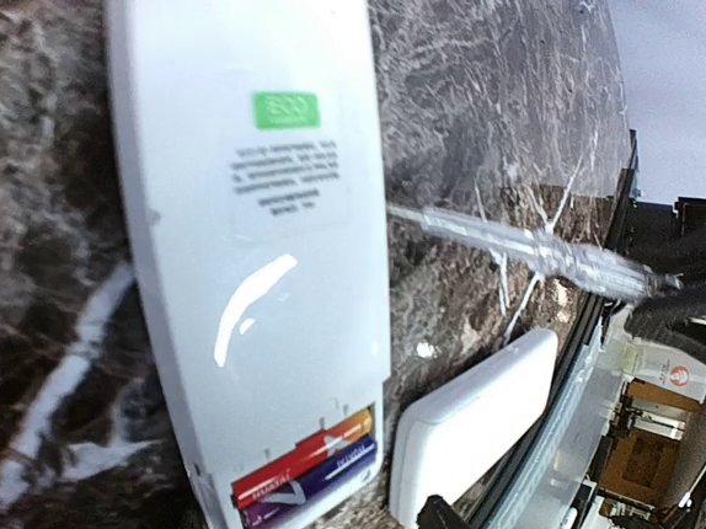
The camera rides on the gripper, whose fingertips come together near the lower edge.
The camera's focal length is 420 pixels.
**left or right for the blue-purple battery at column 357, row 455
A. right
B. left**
A

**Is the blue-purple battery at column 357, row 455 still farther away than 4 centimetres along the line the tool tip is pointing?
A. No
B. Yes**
A

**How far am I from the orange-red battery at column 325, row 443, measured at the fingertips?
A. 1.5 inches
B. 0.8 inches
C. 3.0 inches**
B

